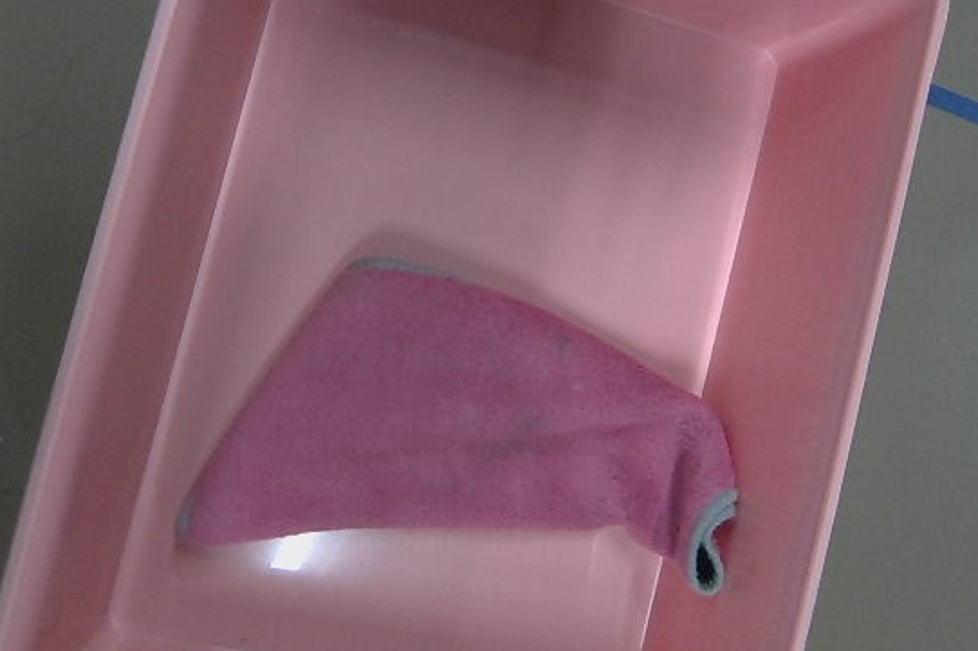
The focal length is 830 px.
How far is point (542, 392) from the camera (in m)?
0.343
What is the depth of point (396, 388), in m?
0.334
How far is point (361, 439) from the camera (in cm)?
33.2
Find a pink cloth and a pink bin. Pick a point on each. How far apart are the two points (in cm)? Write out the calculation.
Pink cloth: at (459, 439), depth ≈ 34.0 cm
Pink bin: at (825, 267), depth ≈ 31.3 cm
Gap in the image plane ≈ 15.7 cm
Depth gap = 34.0 - 31.3 = 2.7 cm
Total distance = sqrt(gap in the image plane^2 + depth gap^2) = sqrt(15.7^2 + 2.7^2) = 15.9 cm
